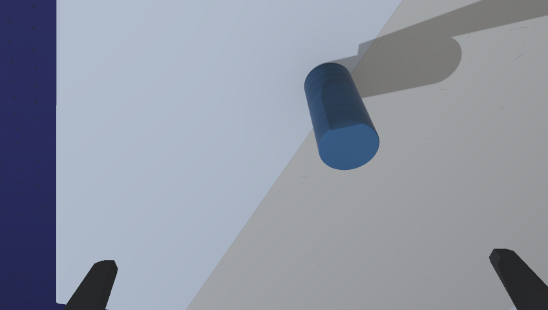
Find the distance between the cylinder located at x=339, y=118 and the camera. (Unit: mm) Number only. 127
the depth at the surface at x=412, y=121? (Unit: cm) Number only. 18.1
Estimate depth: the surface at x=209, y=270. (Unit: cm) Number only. 25.1
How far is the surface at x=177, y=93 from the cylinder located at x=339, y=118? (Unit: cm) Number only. 7.7
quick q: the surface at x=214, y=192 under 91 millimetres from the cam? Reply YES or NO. NO
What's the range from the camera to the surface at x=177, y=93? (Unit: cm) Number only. 16.5
